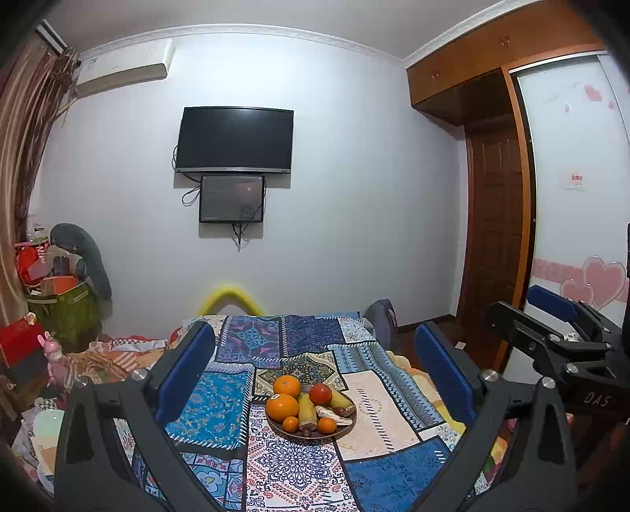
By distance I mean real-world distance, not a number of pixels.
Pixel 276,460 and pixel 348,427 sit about 157 mm from each other.
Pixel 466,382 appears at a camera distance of 60 mm.
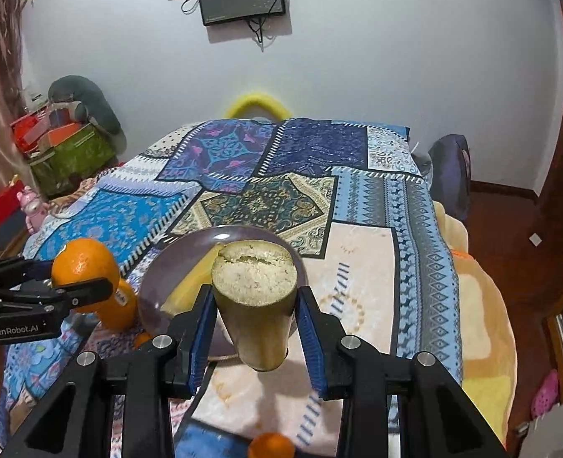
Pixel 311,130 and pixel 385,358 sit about 551 mm from each other.
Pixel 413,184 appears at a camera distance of 414 mm.
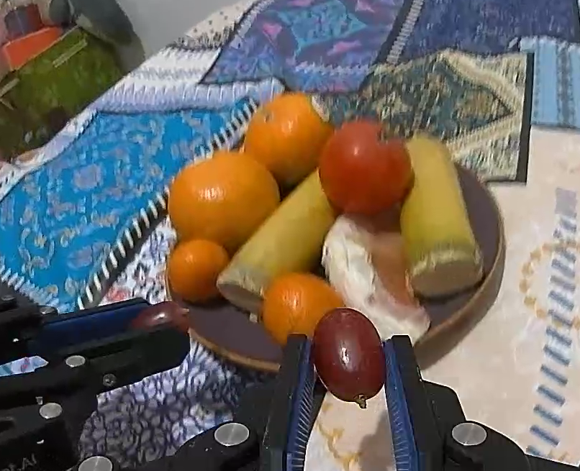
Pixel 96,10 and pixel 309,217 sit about 1534 mm from each other.
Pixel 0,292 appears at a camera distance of 346 mm.
